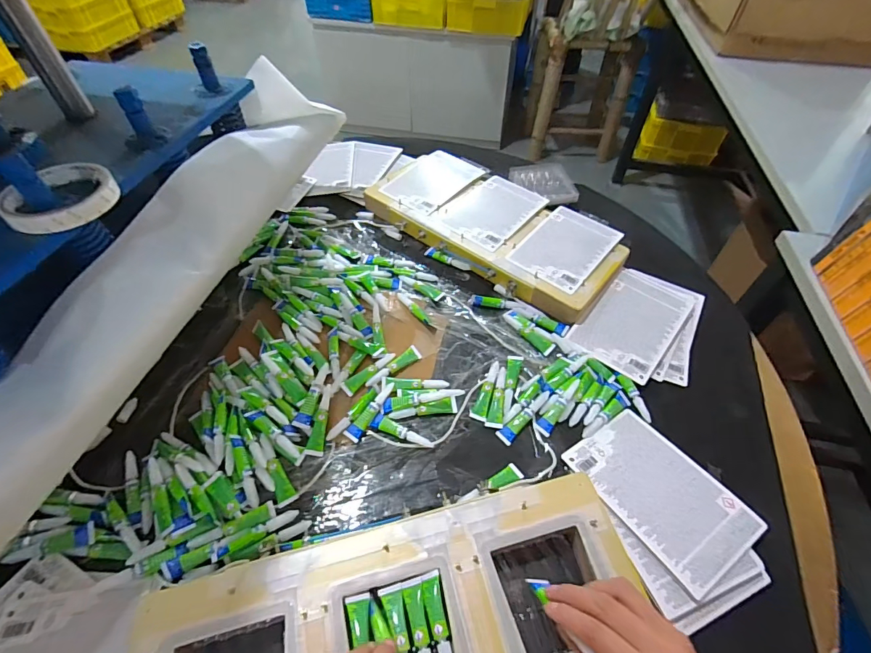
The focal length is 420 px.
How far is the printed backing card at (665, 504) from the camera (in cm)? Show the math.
Endpoints: (598, 430), (733, 564)
True span ~ 20.2 cm
Span in the image = sqrt((733 - 598)**2 + (564 - 430)**2) = 190 px
Distance = focal length * true span / span in the image = 420 * 20.2 / 190 = 44.7 cm
